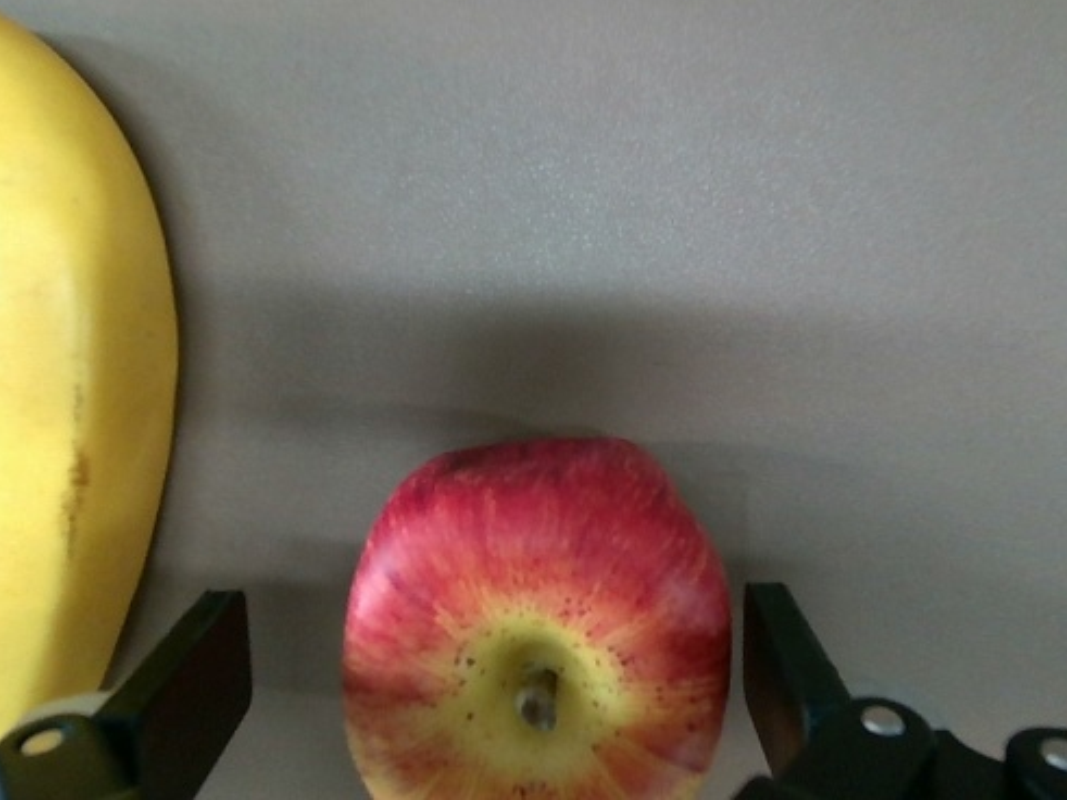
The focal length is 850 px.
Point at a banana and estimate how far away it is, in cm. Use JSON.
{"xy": [35, 385], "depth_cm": 15.3}
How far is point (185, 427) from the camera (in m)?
0.186
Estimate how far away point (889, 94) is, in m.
0.178
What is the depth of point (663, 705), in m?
0.124
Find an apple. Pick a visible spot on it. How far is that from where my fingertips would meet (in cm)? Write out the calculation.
Where the fingertips would meet: at (501, 606), depth ≈ 16.4 cm
Apple: at (537, 627), depth ≈ 12.5 cm
Ahead = object depth - fingertip depth = 12.5 - 16.4 = -3.9 cm
Right of the fingertips ≈ 0.8 cm
Down from the fingertips ≈ -1.2 cm
Distance = √(ahead² + right² + down²) = √((-3.9)² + 0.8² + (-1.2)²) = 4.2 cm
